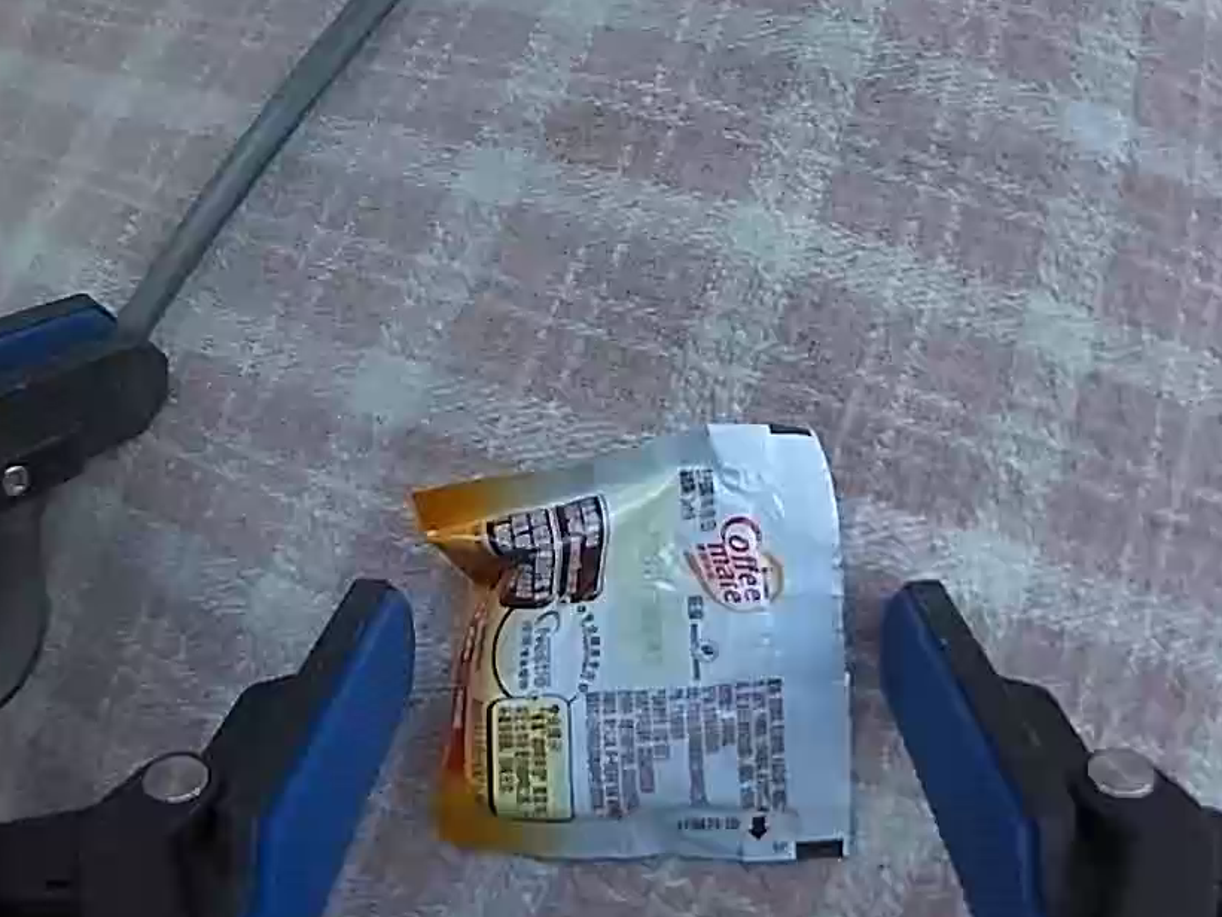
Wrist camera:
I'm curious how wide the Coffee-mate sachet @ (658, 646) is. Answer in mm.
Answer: 54
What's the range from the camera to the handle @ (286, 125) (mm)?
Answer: 157
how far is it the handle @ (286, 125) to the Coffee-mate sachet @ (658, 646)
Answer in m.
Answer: 0.113
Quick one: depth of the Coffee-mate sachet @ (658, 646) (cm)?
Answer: 11.9
